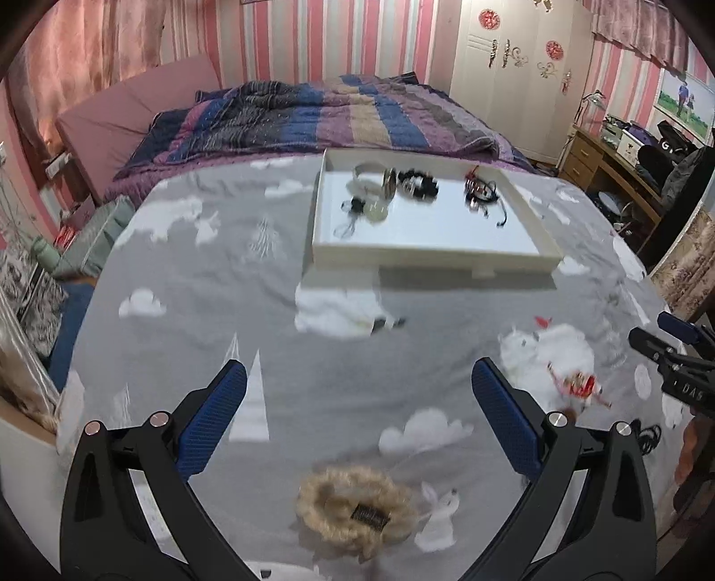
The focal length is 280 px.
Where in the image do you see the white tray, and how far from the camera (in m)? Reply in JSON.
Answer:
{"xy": [429, 262], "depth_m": 0.296}

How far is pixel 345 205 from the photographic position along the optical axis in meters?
0.371

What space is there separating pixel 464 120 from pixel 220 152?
1334 mm

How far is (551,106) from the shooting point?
1816 millimetres

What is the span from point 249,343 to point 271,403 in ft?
0.201

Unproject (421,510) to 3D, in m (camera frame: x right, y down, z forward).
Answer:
(0.049, 0.173, 0.156)

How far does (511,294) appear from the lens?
29.2 centimetres

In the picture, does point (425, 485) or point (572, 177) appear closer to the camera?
point (425, 485)

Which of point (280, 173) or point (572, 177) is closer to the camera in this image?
point (280, 173)

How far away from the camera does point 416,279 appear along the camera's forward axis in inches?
11.68

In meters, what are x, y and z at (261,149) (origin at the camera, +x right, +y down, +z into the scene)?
(-0.407, -0.579, 1.024)

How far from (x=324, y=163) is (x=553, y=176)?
2.924 meters

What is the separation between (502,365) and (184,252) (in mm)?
389

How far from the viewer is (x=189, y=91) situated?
1519mm

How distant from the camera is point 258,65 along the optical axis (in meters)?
1.965

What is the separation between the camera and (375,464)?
18.0 centimetres

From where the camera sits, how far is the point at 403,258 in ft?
0.958

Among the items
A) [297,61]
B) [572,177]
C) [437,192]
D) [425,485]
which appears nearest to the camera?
[425,485]
